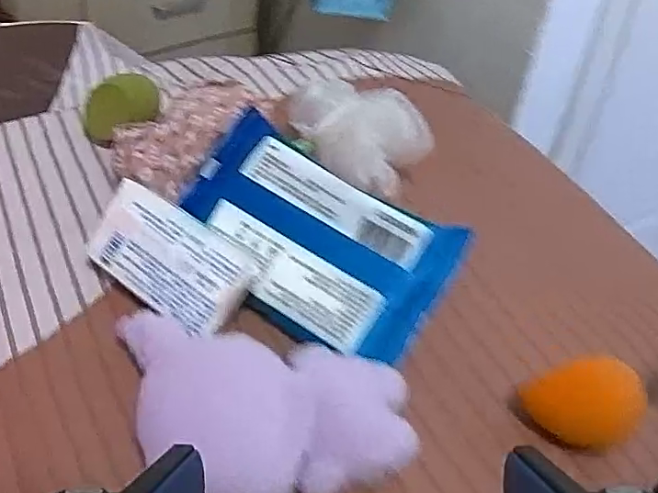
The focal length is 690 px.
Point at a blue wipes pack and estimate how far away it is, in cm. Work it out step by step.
Pixel: (351, 276)
Endpoints: (271, 320), (348, 184)
Apparent size = √((348 − 271)² + (320 − 184)²) = 156 px
True size ≈ 6.8 cm
Depth = focal length × true size ÷ apparent size = 690 × 6.8 ÷ 156 = 30.1 cm
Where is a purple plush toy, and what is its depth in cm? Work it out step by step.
Pixel: (316, 421)
Endpoints: (137, 405), (410, 460)
Apparent size = √((410 − 137)² + (460 − 405)²) = 278 px
True size ≈ 10.0 cm
Depth = focal length × true size ÷ apparent size = 690 × 10.0 ÷ 278 = 24.8 cm
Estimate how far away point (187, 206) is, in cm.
31.0
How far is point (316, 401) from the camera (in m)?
0.241
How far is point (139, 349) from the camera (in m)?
0.255
